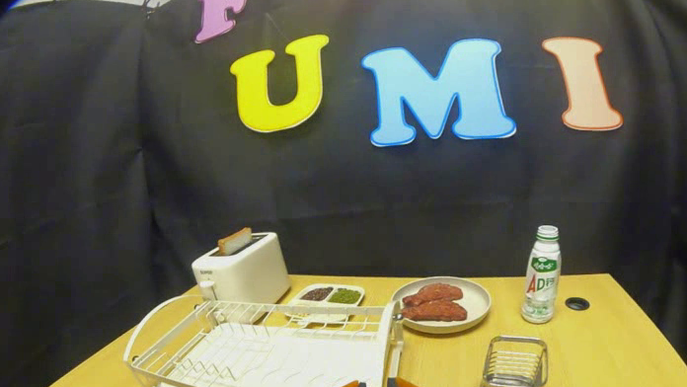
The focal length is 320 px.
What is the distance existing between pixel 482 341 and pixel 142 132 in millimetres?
1288

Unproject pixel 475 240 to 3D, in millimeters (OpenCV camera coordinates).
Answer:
(321, 123, 735)

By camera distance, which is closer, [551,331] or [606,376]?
[606,376]

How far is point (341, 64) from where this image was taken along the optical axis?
80.8cm

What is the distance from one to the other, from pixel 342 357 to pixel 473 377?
0.689 ft

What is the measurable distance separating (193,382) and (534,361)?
1.688 feet

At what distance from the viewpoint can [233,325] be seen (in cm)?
58.2

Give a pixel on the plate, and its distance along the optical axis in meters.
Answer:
(458, 316), 0.535 meters

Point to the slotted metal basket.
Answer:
(511, 380)

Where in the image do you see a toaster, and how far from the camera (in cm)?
[241, 270], 62.6 cm

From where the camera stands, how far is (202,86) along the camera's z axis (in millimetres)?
955

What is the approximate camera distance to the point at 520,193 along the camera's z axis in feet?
2.249

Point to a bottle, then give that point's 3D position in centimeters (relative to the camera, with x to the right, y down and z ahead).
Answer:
[542, 274], at (33.5, 14.5, 45.4)

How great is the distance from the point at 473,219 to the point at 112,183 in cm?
112.5

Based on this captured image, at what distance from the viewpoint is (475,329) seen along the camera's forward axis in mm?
496

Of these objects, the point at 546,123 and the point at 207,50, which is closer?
the point at 546,123

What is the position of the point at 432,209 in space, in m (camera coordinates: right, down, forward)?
(0.217, 0.042, 0.768)

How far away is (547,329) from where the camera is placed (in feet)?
1.447

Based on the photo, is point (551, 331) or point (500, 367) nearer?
point (500, 367)

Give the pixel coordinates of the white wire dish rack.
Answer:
[263, 360]

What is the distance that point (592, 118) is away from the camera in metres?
0.596

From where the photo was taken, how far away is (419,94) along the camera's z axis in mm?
749
